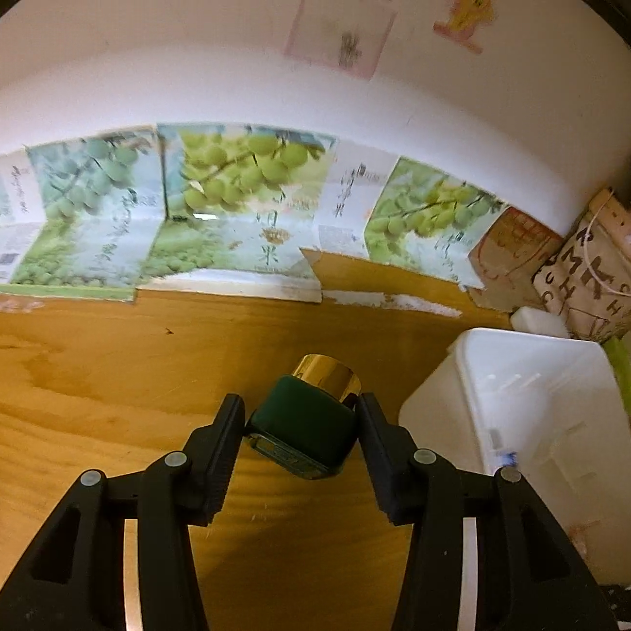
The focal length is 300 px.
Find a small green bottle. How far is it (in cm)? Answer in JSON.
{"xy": [307, 427], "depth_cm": 9.6}
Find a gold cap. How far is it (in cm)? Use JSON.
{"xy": [329, 379], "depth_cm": 11.4}
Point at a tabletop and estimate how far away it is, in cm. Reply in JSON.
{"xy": [103, 364], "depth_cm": 17.4}
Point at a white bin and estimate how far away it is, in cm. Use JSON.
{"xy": [540, 413], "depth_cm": 22.5}
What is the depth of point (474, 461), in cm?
11.1
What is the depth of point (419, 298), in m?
0.278
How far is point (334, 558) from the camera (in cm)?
13.7
